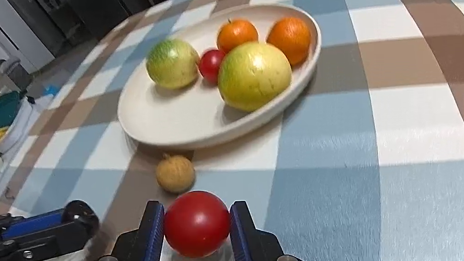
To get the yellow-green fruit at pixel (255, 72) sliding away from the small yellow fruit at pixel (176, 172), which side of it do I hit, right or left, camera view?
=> left
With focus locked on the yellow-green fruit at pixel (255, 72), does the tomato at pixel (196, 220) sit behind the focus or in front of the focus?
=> in front of the focus
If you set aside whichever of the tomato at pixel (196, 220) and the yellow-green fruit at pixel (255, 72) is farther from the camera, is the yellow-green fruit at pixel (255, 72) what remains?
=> no
